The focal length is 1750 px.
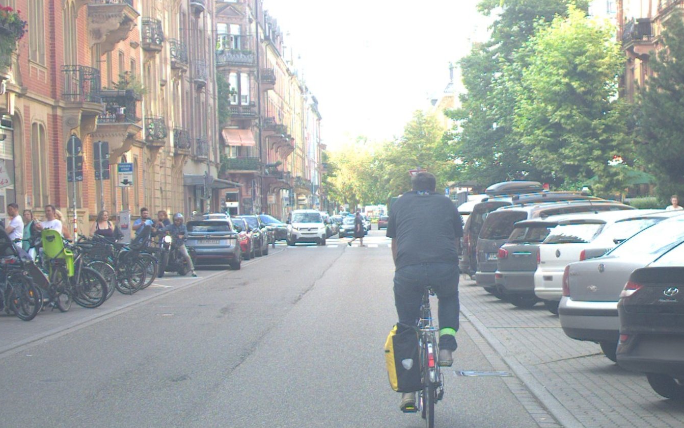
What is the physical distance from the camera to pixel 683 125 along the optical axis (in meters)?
47.7

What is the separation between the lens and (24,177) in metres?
36.4

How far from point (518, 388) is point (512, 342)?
5.19 meters

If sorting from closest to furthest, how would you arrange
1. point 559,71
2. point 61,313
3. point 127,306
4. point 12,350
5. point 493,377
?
point 493,377 → point 12,350 → point 61,313 → point 127,306 → point 559,71

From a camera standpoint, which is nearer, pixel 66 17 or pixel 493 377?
pixel 493 377

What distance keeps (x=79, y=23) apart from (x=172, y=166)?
64.4 ft

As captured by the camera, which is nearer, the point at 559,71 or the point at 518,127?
the point at 559,71

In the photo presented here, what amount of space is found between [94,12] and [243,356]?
31.6m

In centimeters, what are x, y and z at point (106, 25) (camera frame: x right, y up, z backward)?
(-690, 550, -5151)

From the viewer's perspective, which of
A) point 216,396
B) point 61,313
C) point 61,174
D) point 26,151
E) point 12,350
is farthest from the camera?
point 61,174

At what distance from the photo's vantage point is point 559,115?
67689 millimetres

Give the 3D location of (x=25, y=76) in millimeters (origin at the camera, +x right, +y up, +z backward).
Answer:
(-6737, 2905, -37435)

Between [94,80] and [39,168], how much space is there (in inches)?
289

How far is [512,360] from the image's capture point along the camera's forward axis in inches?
730

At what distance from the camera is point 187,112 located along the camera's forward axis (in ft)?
235

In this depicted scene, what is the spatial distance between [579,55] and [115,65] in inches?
772

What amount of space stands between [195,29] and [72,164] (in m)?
30.9

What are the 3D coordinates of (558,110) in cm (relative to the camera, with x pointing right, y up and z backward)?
(847, 403, -6807)

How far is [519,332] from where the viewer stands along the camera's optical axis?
22.2 meters

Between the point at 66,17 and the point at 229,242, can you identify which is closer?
the point at 66,17

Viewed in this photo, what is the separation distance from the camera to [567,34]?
6735 centimetres

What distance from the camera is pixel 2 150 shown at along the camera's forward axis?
3834cm

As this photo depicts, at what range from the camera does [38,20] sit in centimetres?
3734
